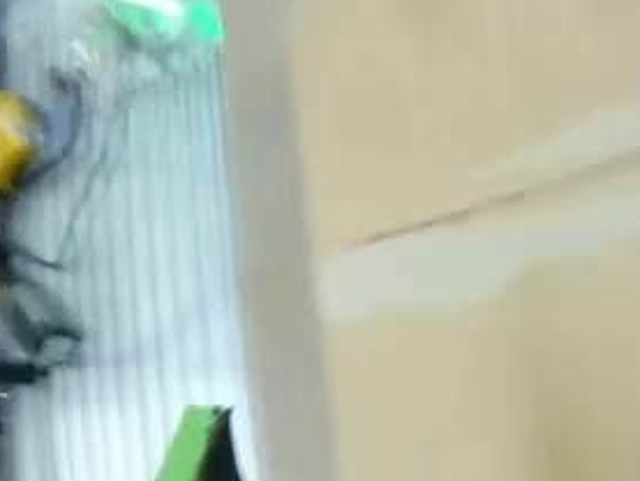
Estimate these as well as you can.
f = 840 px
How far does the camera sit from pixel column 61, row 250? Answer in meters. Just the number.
0.877
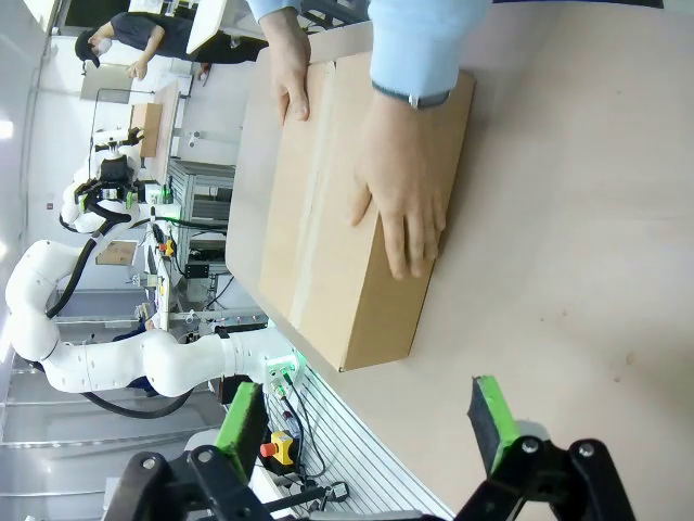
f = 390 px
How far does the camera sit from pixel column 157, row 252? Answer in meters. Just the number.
2.423
